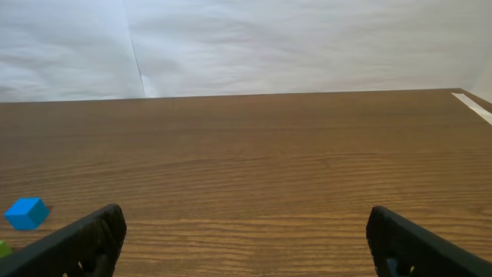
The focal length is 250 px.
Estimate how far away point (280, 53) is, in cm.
59.4
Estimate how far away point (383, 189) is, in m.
0.350
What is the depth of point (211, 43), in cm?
57.8
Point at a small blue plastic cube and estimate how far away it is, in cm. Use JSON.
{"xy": [26, 215], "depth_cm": 29.8}
